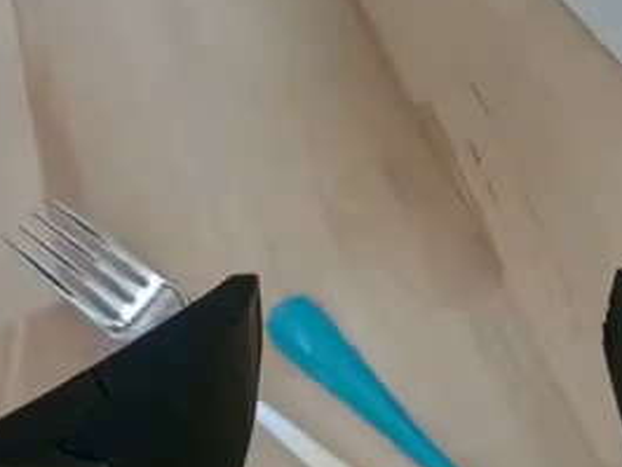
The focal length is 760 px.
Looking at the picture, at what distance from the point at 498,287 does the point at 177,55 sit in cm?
15.8

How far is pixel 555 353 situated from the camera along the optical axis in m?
0.218

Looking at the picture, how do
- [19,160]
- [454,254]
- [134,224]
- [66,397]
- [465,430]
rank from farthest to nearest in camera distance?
1. [19,160]
2. [134,224]
3. [454,254]
4. [465,430]
5. [66,397]

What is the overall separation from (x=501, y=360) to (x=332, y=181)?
0.270 feet

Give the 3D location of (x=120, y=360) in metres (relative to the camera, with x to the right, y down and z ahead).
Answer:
(-0.019, 0.013, 0.079)

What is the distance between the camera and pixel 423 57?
27.1 centimetres

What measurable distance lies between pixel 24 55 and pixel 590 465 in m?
0.267

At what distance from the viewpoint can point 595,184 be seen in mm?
234

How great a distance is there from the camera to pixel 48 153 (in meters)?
0.298

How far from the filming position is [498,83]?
258 millimetres

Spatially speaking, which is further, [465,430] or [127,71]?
[127,71]

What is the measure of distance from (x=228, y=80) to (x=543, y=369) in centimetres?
15.6

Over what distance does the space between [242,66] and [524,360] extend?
15.1 cm

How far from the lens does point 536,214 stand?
0.236 meters

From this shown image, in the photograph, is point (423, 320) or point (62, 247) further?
point (62, 247)

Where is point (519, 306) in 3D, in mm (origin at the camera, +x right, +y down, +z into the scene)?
(63, 22, 226)

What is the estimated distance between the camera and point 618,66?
0.248m

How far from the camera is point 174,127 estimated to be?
287 millimetres

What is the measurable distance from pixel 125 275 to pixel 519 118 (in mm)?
143

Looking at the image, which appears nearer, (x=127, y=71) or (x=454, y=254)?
(x=454, y=254)

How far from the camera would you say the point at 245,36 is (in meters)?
0.297

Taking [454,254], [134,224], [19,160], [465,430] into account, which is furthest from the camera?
[19,160]

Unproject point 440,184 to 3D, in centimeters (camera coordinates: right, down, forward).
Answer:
(4.3, -1.6, 24.9)
